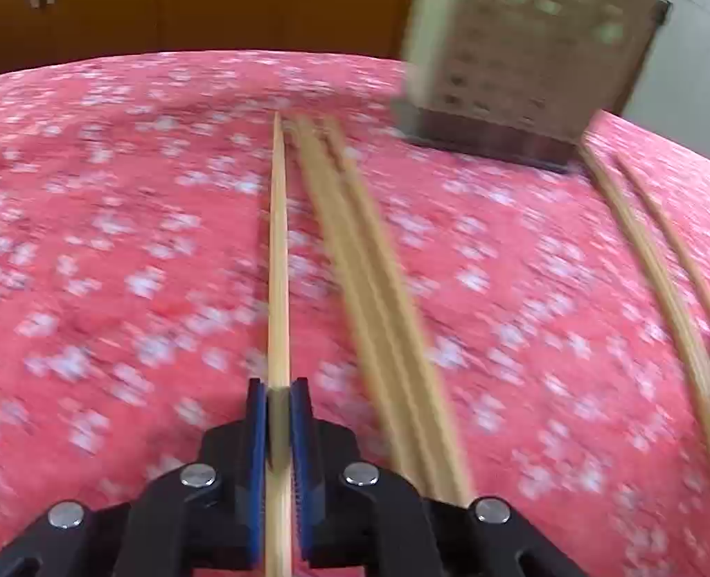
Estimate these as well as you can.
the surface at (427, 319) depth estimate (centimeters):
15.9
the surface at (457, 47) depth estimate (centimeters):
19.1
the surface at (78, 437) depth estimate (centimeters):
10.3
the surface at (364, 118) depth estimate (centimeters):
24.4
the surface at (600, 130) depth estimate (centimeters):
34.3
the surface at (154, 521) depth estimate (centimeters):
5.8
